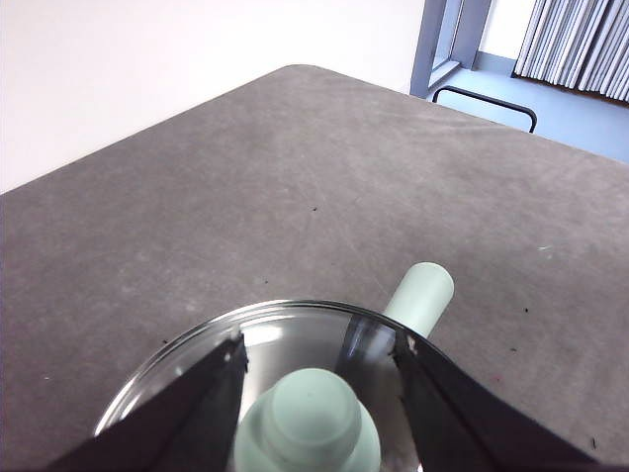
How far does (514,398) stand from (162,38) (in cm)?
58.4

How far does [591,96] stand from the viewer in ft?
9.483

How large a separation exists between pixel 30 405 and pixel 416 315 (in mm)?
284

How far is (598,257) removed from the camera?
48.8cm

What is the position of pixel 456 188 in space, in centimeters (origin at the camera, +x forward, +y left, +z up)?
(57.4, -18.2, 6.1)

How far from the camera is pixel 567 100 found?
111.44 inches

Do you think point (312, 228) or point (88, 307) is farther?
point (312, 228)

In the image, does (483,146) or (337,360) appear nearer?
(337,360)

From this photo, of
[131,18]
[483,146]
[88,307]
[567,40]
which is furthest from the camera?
[567,40]

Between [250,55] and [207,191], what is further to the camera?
[250,55]

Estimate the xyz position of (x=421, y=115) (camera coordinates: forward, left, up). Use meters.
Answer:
(0.725, -0.173, 0.195)

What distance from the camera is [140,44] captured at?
579mm

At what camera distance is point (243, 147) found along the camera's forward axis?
0.617 meters

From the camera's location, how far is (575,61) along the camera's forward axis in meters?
2.782

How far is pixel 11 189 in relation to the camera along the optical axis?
1.696ft

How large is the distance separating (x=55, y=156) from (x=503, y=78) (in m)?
3.112

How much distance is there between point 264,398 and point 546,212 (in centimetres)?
50.1

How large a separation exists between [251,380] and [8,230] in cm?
38.6

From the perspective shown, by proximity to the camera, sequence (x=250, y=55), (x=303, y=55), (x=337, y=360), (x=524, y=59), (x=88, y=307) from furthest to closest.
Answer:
1. (x=524, y=59)
2. (x=303, y=55)
3. (x=250, y=55)
4. (x=88, y=307)
5. (x=337, y=360)

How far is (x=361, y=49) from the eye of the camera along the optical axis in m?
1.064

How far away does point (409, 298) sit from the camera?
0.264 m

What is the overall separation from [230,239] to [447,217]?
25.2cm

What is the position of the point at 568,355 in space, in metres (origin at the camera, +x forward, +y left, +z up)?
(0.388, -0.220, -0.104)
